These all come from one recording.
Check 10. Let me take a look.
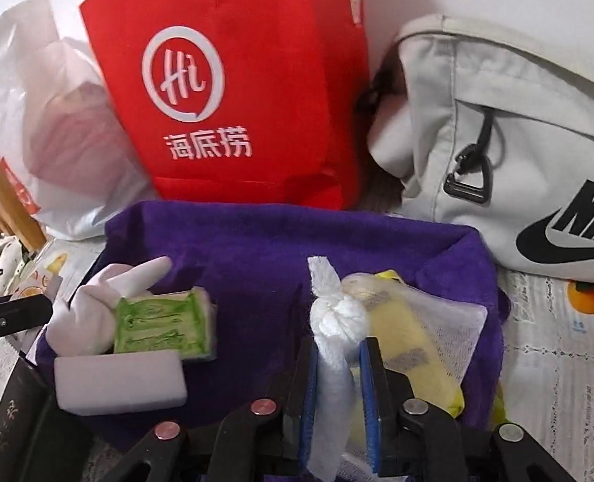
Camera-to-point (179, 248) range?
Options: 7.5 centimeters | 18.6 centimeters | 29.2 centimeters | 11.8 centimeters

29.2 centimeters

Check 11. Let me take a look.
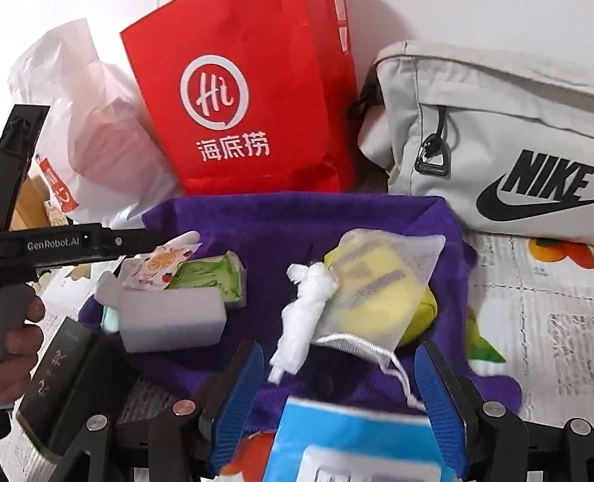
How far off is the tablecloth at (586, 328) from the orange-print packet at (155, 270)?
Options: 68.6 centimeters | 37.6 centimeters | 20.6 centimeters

37.6 centimeters

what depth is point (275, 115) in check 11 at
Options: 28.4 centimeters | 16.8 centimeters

28.4 centimeters

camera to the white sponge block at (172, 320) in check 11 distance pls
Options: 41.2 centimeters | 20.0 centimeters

20.0 centimeters

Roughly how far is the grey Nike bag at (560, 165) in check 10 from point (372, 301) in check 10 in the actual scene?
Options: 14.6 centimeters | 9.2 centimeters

14.6 centimeters

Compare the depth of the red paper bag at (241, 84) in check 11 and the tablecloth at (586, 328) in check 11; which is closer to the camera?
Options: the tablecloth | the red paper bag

the tablecloth

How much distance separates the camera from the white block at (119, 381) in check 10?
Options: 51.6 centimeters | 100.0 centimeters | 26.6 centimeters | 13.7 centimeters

13.7 centimeters

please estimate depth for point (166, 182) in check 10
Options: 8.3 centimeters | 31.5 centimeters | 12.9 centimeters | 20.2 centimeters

31.5 centimeters

